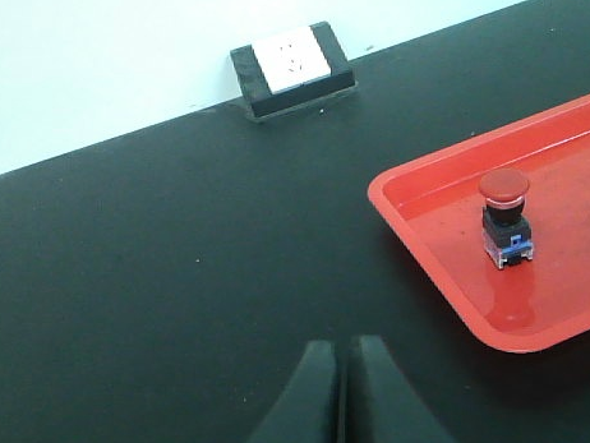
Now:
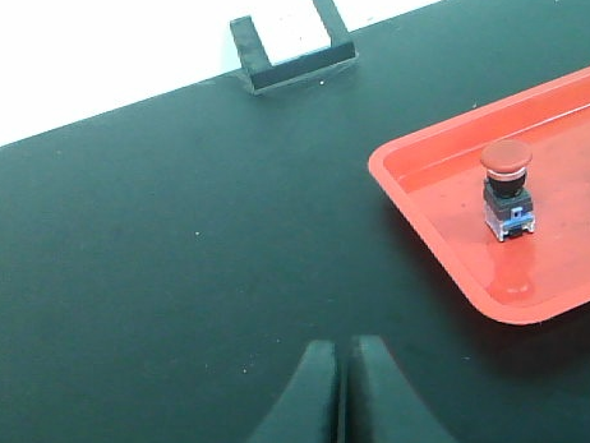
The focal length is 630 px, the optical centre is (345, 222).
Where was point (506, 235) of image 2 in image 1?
[505, 263]
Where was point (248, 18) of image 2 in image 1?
[249, 47]
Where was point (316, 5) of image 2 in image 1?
[315, 36]
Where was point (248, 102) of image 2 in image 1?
[248, 130]
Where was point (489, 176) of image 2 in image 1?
[488, 204]
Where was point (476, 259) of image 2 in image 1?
[476, 287]
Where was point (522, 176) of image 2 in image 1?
[521, 204]
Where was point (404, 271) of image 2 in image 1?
[403, 299]
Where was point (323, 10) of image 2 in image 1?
[323, 40]
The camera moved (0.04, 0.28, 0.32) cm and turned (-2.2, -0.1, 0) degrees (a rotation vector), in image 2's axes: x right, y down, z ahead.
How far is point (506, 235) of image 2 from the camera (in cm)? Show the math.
Same point in image 1: (505, 263)
Lens distortion: small
Without the rotation = (505, 263) rotated by (2.2, 0.1, 0) degrees = (506, 239)
Shift in y = 239 - 235 = 4 px, too small to triangulate
Estimated depth ≈ 51.4 cm
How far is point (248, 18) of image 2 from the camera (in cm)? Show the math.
Same point in image 1: (249, 47)
Lens distortion: small
Without the rotation = (249, 47) rotated by (2.2, 0.1, 0) degrees = (249, 21)
Shift in y = 21 - 18 = 3 px, too small to triangulate
Estimated depth ≈ 85.3 cm
